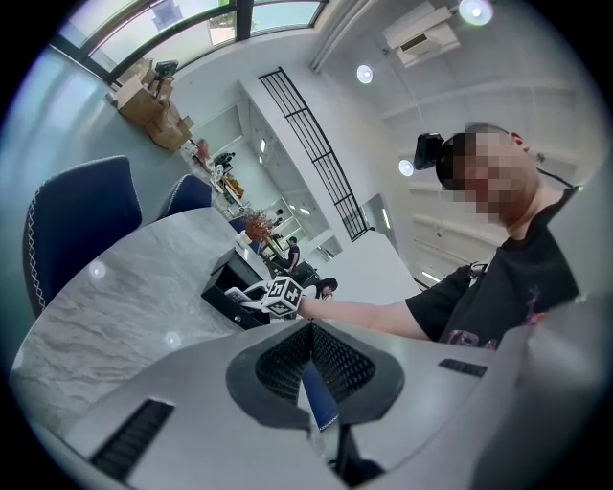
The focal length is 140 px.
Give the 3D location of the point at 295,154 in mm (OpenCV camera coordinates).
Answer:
(-362, -2582, 3610)

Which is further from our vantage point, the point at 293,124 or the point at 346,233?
the point at 346,233

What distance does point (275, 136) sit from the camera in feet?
11.056

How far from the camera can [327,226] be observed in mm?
4836

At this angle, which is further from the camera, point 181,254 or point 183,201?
point 183,201

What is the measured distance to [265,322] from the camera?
1.485ft

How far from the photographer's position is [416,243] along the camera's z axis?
5.621 metres

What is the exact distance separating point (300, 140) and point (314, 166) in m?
0.835

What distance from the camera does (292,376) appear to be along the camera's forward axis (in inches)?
3.13

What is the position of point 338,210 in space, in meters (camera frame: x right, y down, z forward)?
(0.971, -1.215, 4.560)

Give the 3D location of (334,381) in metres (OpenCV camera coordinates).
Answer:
(0.017, 0.086, 0.073)

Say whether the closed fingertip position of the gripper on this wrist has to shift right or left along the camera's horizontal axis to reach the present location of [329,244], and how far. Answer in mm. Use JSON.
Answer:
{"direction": "right", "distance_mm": 795}

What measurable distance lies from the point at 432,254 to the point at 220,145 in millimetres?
9583

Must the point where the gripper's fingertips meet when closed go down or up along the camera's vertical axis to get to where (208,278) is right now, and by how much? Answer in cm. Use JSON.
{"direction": "down", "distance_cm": 4.6}

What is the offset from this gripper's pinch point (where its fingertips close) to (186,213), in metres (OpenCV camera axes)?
(-0.508, -0.191, 0.374)

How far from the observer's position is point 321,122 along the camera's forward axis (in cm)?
337.5

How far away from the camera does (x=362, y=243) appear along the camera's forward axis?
4438 mm

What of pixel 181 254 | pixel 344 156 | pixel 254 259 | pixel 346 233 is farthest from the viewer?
pixel 346 233

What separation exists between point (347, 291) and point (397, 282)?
1.166m

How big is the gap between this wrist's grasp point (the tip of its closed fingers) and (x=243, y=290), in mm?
449

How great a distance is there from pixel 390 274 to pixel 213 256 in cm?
351.1

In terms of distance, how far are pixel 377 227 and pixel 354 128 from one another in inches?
144.30

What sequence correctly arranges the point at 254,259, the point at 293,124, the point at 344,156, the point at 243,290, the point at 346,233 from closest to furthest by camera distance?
the point at 243,290
the point at 254,259
the point at 293,124
the point at 344,156
the point at 346,233

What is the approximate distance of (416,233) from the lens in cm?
545.4

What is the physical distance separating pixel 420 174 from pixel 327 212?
11.159 feet

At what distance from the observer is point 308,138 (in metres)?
3.511

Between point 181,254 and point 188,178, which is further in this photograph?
point 188,178
